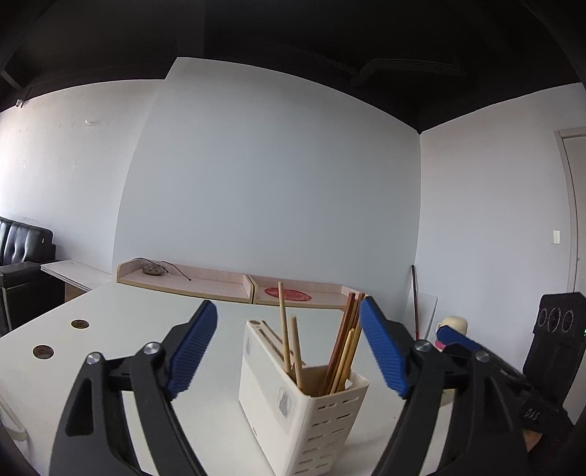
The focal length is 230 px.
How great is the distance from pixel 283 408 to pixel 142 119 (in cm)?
224.1

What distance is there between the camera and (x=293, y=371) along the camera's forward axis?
198 mm

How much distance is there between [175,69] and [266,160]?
1275 millimetres

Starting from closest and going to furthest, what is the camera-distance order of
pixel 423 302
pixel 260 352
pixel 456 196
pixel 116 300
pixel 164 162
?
pixel 260 352
pixel 116 300
pixel 164 162
pixel 456 196
pixel 423 302

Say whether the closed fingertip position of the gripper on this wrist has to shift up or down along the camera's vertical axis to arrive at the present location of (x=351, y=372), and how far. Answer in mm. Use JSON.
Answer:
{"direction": "down", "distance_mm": 104}

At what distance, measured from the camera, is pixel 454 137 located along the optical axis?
157.1 centimetres

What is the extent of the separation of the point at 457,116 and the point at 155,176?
2766 millimetres

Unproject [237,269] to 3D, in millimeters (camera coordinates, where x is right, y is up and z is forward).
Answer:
(-374, -170, 1576)

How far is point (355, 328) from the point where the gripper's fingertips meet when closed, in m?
0.128

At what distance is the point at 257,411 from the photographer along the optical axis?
0.238 metres

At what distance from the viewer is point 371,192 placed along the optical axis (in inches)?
73.18

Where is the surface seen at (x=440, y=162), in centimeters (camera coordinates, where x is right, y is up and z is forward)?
(149.6, 82.8, 177.3)

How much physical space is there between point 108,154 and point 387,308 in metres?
2.971

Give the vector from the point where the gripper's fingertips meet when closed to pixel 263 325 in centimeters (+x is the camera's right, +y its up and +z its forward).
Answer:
(-4.0, -8.5, 19.2)

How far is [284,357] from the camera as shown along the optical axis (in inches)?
8.50

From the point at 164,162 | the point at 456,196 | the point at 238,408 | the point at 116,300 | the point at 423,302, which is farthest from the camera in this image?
the point at 423,302

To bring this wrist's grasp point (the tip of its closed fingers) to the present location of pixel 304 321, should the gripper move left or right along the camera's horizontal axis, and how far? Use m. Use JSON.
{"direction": "right", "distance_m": 0.060}

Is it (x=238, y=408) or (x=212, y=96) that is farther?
(x=212, y=96)

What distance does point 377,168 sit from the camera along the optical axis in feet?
6.132

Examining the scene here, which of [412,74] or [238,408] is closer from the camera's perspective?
[238,408]

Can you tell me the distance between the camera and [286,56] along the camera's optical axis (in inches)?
62.06

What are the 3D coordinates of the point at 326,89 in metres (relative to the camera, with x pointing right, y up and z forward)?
(0.337, 1.441, 1.699)

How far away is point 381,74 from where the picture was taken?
5.769 feet

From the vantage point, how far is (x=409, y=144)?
6.488 ft

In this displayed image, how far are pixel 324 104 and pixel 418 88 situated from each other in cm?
126.8

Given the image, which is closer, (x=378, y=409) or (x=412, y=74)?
(x=378, y=409)

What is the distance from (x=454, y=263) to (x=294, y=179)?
60.75 inches
